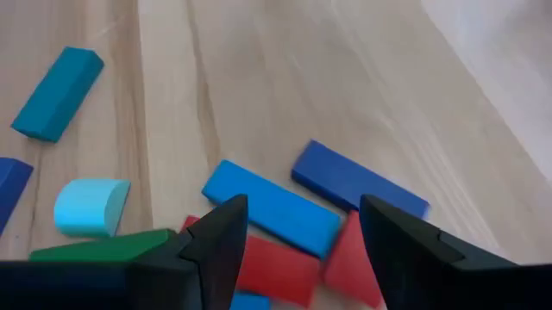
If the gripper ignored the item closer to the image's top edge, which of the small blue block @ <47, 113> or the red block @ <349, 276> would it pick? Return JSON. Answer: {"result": "the red block"}
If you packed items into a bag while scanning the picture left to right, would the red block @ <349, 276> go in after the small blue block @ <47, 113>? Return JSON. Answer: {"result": "yes"}
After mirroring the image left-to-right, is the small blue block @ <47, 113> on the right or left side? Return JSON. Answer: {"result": "right"}
